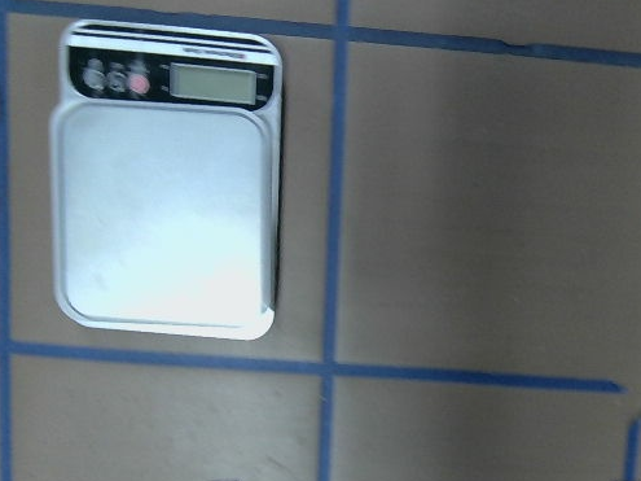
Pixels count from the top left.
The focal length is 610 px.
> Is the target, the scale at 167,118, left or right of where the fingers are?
Left
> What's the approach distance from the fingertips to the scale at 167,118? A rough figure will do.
About 11 in
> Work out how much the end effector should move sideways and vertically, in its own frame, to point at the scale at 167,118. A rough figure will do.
Left: 6 in, up: 4 in
